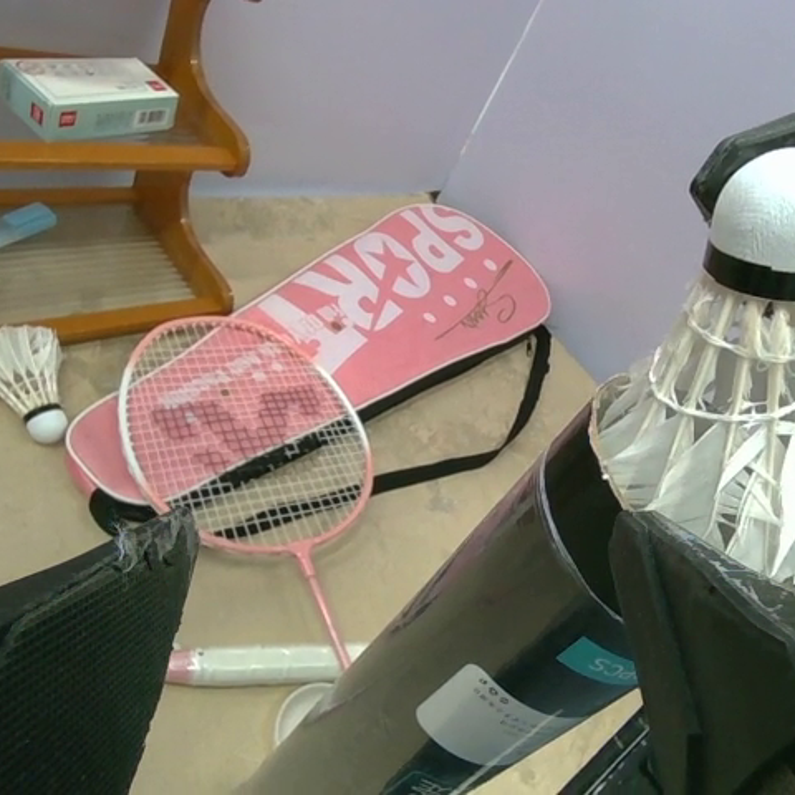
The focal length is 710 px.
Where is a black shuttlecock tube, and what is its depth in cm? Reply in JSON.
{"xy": [497, 661], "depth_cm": 20.3}
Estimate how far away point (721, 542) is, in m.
0.146
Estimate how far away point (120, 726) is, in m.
0.113
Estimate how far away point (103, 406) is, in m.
0.542
